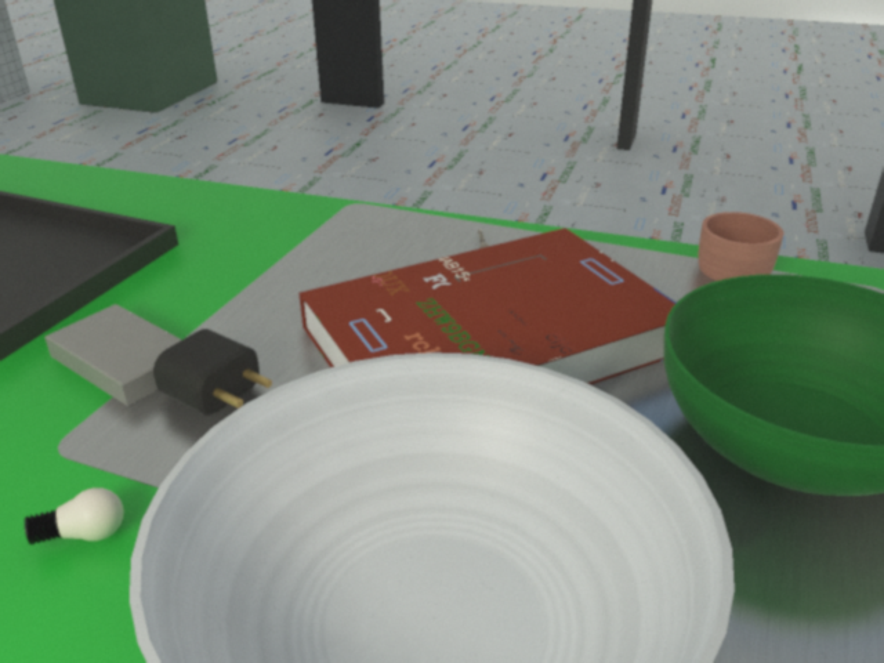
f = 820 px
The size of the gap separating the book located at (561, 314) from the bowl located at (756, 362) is 1.7 centimetres.
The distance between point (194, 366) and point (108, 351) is 6.3 centimetres.
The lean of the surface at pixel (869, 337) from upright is 24 degrees.
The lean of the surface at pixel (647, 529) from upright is 38 degrees.
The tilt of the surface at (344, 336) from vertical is 90 degrees.
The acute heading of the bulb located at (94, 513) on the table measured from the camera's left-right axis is 20 degrees.
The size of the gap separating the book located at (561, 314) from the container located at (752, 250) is 6.5 centimetres.
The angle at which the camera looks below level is 33 degrees.
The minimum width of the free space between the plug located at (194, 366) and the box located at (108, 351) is 0.5 centimetres.
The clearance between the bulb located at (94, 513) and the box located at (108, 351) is 7.3 centimetres.
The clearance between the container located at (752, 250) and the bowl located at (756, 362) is 7.8 centimetres.
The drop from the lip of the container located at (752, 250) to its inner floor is 2.5 centimetres.
